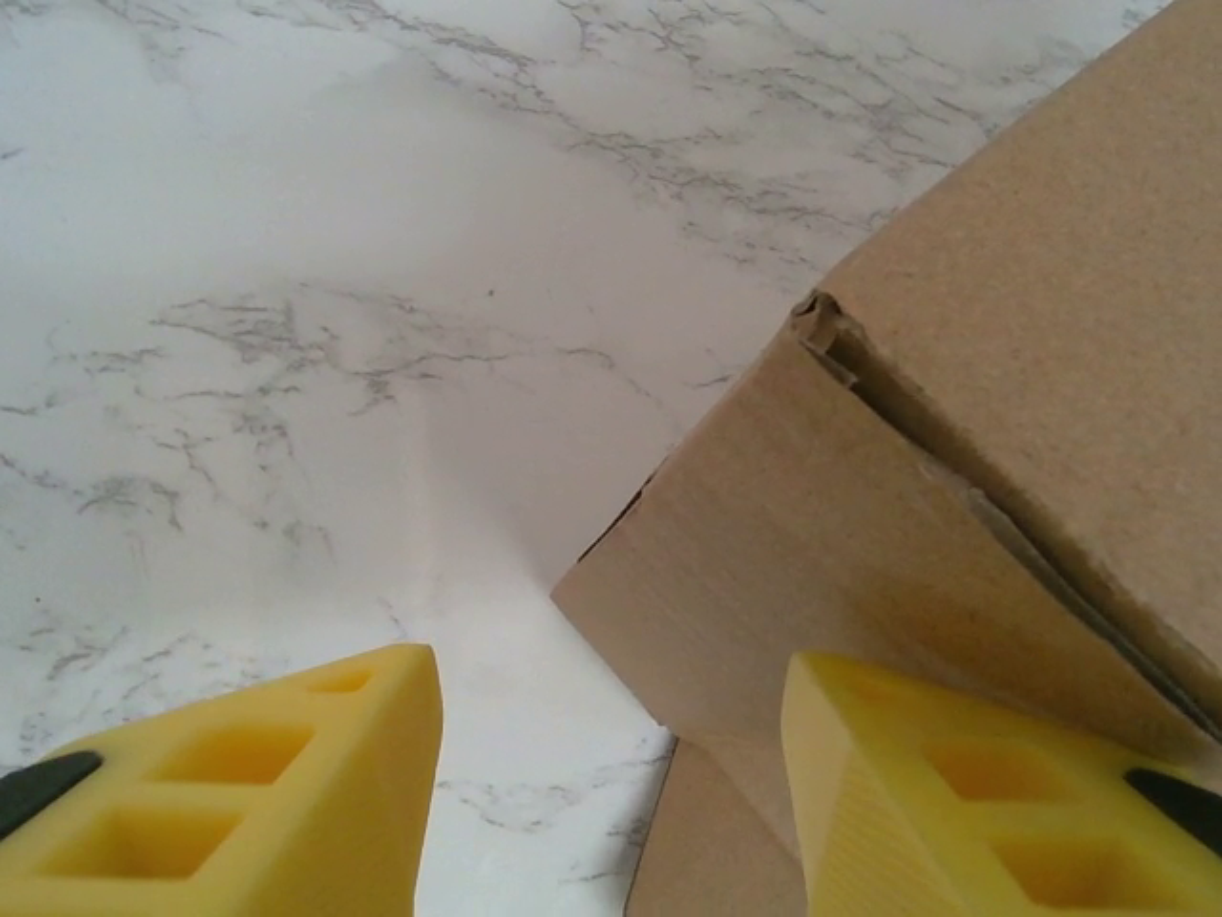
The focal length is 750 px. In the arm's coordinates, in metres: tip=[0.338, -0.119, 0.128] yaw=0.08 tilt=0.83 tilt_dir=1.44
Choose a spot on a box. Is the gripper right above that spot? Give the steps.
Box: pixel (957, 482)
Where the gripper would land: (523, 680)
Offset right in the image ≈ 0.025 m
Offset up in the image ≈ 0.019 m
Image right, in the arm's axes = (cos(yaw), sin(yaw)) = (cos(0.08), sin(0.08)) = (0.997, 0.080)
Image up, in the arm's axes = (-sin(yaw), cos(yaw)) = (-0.080, 0.997)
Move = offset right × image right + offset up × image up = 0.025 × (0.997, 0.080) + 0.019 × (-0.080, 0.997) = (0.023, 0.021) m
Target = tip + move = (0.338, -0.119) + (0.023, 0.021) = (0.361, -0.098) m
Length of the move = √(0.023² + 0.021²) = 0.031 m
Lined up (within 0.02 m)? 0.031 ≥ 0.02, so no
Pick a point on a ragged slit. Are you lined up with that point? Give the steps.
Ragged slit: pixel (833, 339)
Where the gripper would land: (523, 680)
Offset right in the image ≈ 0.014 m
Offset up in the image ≈ 0.032 m
Image right, in the arm's axes = (cos(yaw), sin(yaw)) = (cos(0.08), sin(0.08)) = (0.997, 0.080)
Image up, in the arm's axes = (-sin(yaw), cos(yaw)) = (-0.080, 0.997)
Move = offset right × image right + offset up × image up = 0.014 × (0.997, 0.080) + 0.032 × (-0.080, 0.997) = (0.011, 0.033) m
Target = tip + move = (0.338, -0.119) + (0.011, 0.033) = (0.349, -0.086) m
Length of the move = √(0.011² + 0.033²) = 0.035 m
Lined up (within 0.02 m)? 0.035 ≥ 0.02, so no
